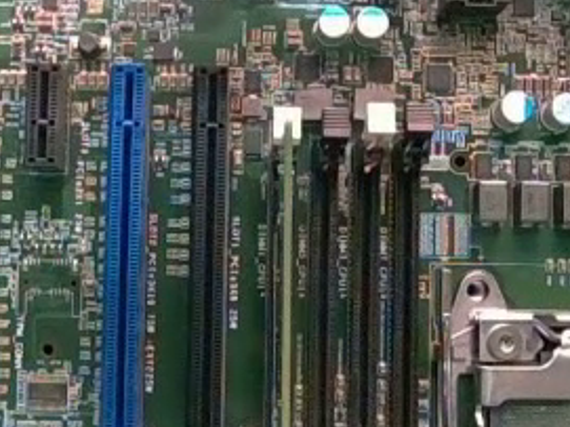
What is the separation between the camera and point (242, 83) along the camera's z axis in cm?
21.2

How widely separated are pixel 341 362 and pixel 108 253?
6.3 centimetres

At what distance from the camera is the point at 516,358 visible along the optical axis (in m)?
0.20

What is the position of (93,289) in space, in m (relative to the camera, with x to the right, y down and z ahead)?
(-0.048, 0.019, 0.205)

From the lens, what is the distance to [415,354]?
20.6cm

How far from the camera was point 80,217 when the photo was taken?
20.6 cm

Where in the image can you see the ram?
[289,337]

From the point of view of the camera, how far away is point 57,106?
0.20 metres

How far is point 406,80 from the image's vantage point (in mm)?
214

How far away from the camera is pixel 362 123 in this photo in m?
0.21

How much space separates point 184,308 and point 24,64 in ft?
0.24

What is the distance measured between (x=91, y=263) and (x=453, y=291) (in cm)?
9.1

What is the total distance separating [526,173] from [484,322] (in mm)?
40

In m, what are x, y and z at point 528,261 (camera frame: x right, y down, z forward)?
(0.061, 0.012, 0.211)

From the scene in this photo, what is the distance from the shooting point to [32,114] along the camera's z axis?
201 millimetres
